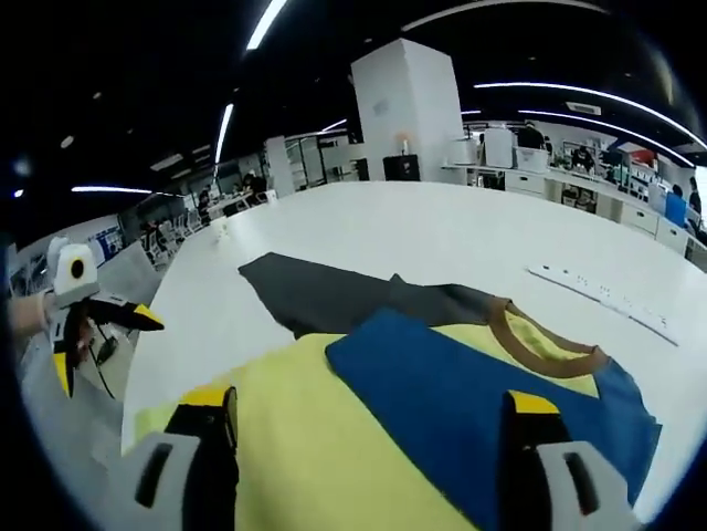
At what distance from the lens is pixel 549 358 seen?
5.65 inches

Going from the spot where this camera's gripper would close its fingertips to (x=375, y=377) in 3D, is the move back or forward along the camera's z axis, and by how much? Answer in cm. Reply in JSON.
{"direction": "forward", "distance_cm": 4.2}

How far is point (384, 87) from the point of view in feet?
6.712

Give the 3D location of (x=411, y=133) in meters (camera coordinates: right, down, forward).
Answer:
(0.507, -1.662, 2.157)

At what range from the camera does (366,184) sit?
122.5cm

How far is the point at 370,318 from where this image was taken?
9.15 inches

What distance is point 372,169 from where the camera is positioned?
2.866m

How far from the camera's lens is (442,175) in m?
2.423

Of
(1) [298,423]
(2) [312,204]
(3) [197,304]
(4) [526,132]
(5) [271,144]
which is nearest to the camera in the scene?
(1) [298,423]

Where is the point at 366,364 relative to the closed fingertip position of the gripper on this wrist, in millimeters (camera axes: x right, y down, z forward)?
(-11, 10, 54)

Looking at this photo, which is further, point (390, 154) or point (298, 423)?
point (390, 154)

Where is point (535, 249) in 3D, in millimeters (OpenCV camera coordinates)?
(291, -59, 321)

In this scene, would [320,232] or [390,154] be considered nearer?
[320,232]

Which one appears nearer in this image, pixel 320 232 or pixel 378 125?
pixel 320 232

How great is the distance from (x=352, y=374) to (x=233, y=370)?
0.124 metres

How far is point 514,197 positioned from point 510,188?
4.555ft

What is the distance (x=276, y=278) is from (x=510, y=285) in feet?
1.112

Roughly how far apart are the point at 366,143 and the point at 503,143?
181.1cm

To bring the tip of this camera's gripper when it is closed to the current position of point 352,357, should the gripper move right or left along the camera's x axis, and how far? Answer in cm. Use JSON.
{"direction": "left", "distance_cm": 2.2}

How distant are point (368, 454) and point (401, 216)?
1.717 feet

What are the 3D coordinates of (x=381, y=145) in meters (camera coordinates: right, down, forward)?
(0.201, -1.728, 2.548)

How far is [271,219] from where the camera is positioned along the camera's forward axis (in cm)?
80.2

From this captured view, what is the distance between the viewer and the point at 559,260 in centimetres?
27.7

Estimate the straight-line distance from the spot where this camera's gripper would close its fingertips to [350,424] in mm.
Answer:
48

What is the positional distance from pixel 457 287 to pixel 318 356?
165 mm

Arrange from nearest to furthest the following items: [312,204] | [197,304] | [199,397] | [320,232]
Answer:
1. [199,397]
2. [197,304]
3. [320,232]
4. [312,204]

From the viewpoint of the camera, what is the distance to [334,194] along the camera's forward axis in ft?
3.513
